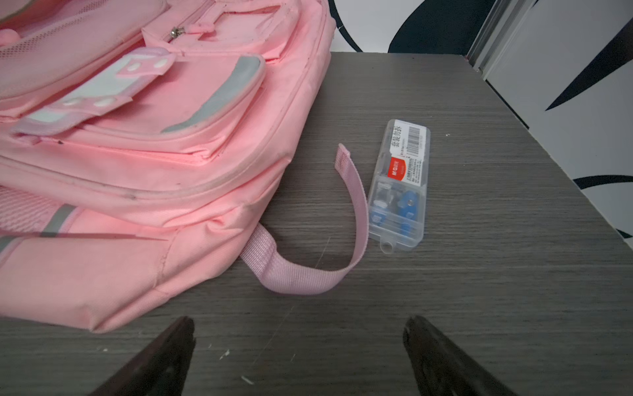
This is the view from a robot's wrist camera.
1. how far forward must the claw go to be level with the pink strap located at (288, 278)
42 mm
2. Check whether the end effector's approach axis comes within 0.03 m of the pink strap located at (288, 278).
yes
